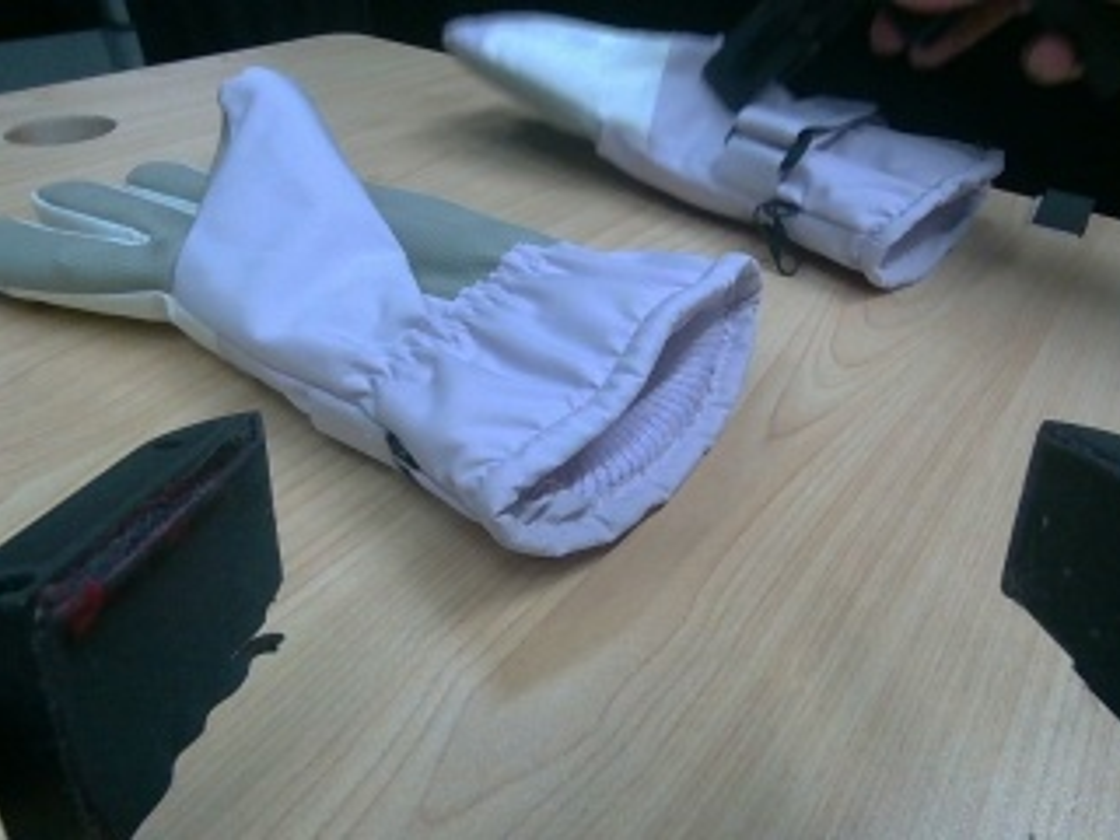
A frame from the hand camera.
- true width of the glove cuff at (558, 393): 0.071 m
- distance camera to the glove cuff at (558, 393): 0.163 m
